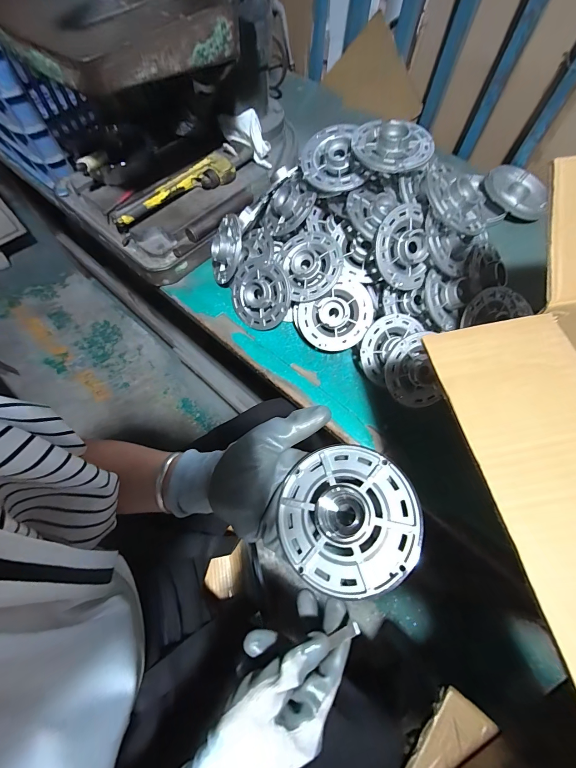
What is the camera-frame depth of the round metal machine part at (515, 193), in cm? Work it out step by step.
Edge pixels: (490, 171), (543, 214)
Real span across the view ≈ 14.5 cm
Apparent span = √((543 - 490)² + (214 - 171)²) = 68 px
Focal length ≈ 320 px
Distance = focal length × real span / apparent span = 320 × 14.5 / 68 = 68.2 cm
